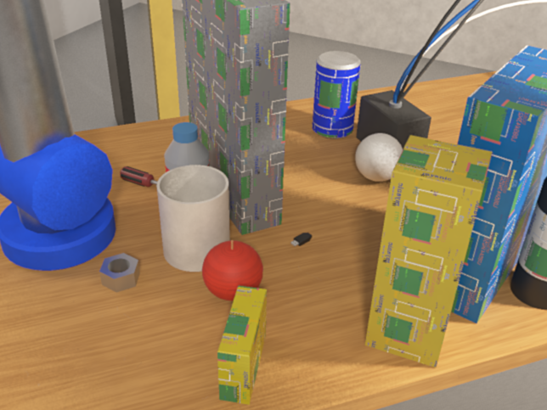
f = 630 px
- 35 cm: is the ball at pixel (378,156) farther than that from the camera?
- yep
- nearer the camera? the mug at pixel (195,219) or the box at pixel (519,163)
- the box
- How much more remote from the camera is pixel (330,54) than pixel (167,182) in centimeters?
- 22.9 cm
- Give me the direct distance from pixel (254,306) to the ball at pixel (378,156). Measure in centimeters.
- 34.5 cm
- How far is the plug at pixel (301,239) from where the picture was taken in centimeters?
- 76.3 cm
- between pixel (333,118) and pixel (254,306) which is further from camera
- pixel (333,118)
